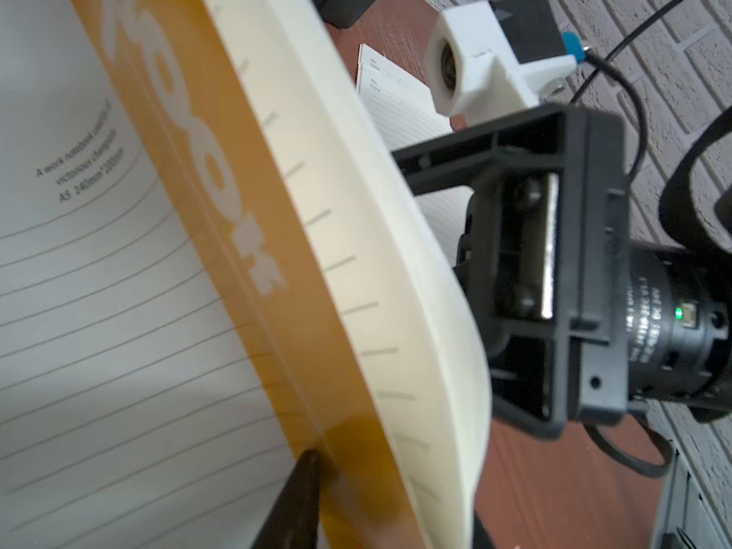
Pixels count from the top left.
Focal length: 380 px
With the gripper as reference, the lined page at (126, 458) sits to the left.
